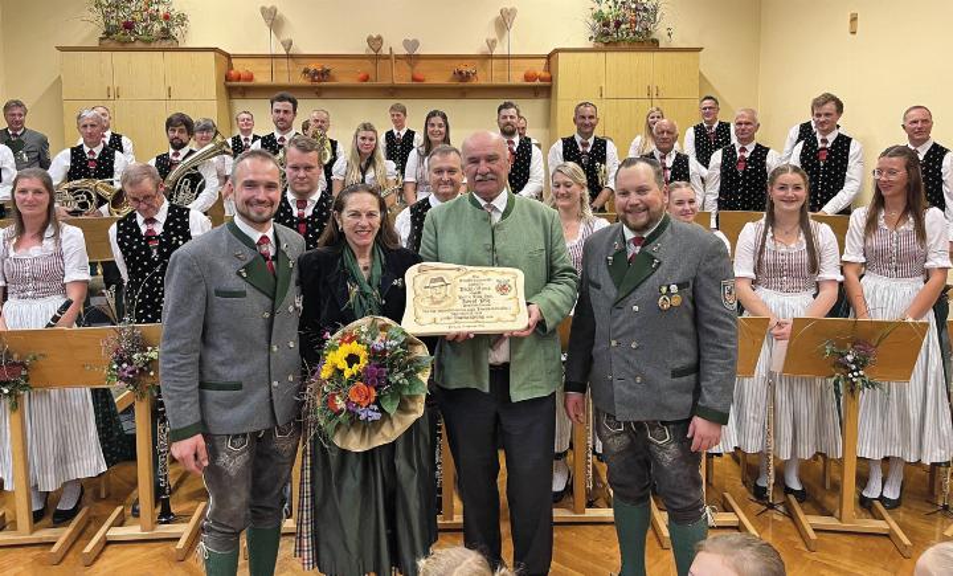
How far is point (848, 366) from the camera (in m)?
3.746
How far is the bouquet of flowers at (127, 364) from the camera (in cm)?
369.1
